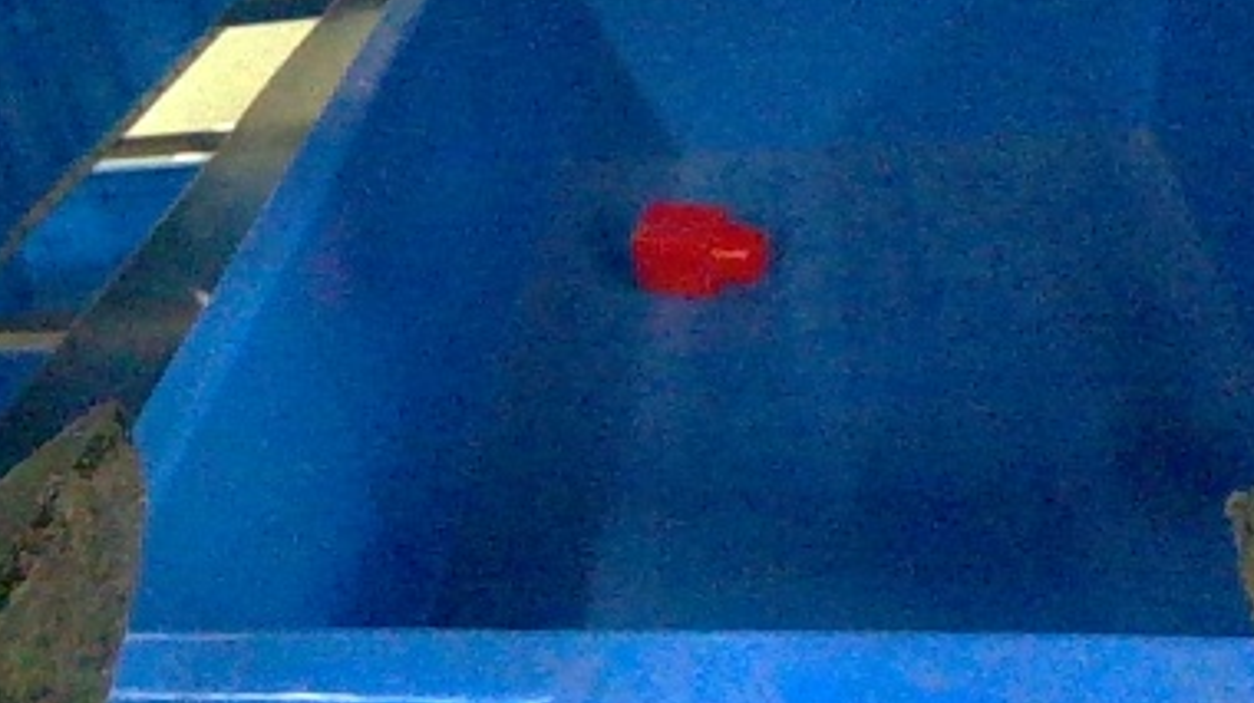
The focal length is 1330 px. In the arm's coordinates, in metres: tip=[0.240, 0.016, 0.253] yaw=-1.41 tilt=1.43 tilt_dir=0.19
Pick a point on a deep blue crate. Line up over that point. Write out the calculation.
Deep blue crate: at (813, 694)
Going straight down, the gripper lands: below the picture
Gap right in the picture ≈ 0.007 m
Gap up in the picture ≈ 0.057 m
Picture right, in the arm's axes = (cos(yaw), sin(yaw)) = (cos(-1.41), sin(-1.41)) = (0.160, -0.987)
Picture up, in the arm's axes = (-sin(yaw), cos(yaw)) = (0.987, 0.160)
Move = gap right * picture right + gap up * picture up = 0.007 * (0.160, -0.987) + 0.057 * (0.987, 0.160) = (0.057, 0.002) m
Target = tip + move = (0.240, 0.016) + (0.057, 0.002) = (0.297, 0.018) m
Distance to move = sqrt(0.057^2 + 0.002^2) = 0.057 m
Already lined up (within 0.02 m)? 0.057 >= 0.02, so no
